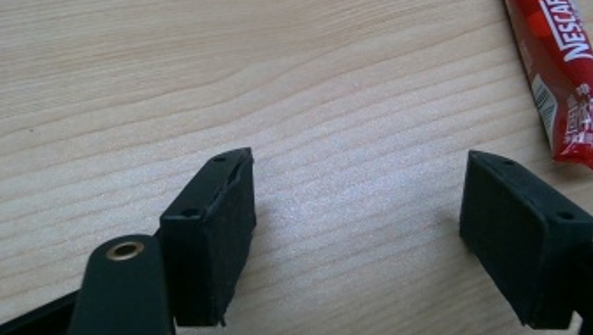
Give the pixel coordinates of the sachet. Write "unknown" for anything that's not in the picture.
(564, 51)
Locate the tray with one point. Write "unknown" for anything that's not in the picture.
unknown
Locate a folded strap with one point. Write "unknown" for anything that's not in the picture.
unknown
